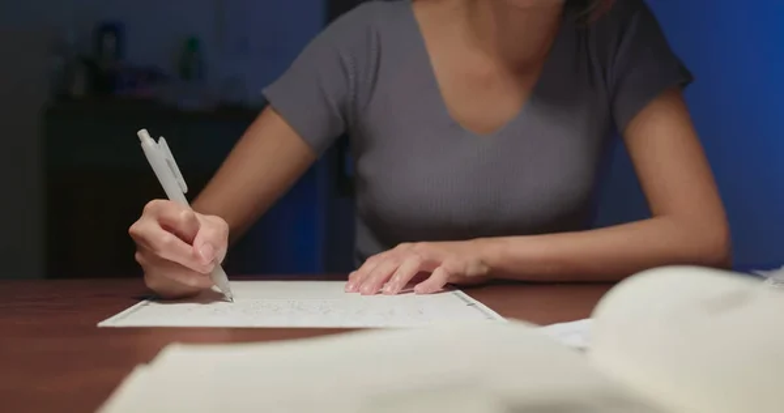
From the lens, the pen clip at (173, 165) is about 93.9cm away.
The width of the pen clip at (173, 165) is 0.5cm.
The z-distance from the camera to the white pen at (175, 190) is 93.8cm.
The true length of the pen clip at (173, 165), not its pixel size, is 4.1cm.
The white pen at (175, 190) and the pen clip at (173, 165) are 1.7cm apart.
